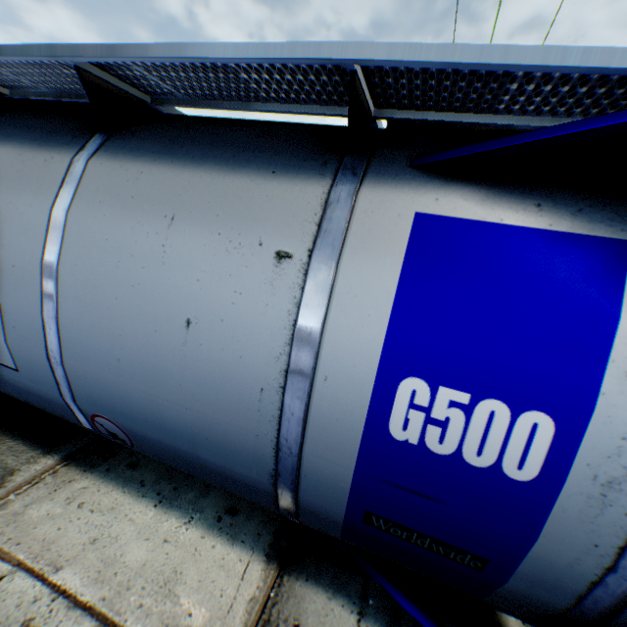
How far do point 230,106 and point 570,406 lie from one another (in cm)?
241

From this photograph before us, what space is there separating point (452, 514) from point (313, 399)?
0.78m

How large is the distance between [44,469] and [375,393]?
2.97 meters

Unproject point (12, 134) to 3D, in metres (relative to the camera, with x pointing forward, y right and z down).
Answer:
(2.13, -2.05, -1.22)

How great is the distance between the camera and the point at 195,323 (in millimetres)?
1586

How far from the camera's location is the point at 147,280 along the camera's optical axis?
1650 mm

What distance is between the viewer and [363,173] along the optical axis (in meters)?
1.47

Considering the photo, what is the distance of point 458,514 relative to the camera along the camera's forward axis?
4.44ft

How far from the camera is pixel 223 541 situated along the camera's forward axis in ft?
7.47

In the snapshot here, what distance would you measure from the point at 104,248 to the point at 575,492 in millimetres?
2437

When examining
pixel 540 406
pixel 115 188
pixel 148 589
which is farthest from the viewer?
pixel 148 589

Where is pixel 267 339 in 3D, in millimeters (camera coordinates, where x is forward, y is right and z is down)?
(1472, -214, 122)

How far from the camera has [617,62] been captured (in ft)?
3.39

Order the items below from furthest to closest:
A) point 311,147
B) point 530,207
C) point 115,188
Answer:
point 115,188
point 311,147
point 530,207

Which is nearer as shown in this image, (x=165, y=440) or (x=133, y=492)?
(x=165, y=440)

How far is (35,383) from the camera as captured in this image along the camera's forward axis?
2.22 m

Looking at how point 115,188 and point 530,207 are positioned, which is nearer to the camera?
point 530,207

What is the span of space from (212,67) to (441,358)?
5.87 ft

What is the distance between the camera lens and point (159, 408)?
182cm

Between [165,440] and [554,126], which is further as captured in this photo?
[165,440]

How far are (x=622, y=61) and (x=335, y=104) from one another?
4.05 ft

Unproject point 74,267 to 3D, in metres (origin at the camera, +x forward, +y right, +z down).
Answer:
(1.79, -1.36, -0.26)

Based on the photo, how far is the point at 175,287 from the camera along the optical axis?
63.1 inches
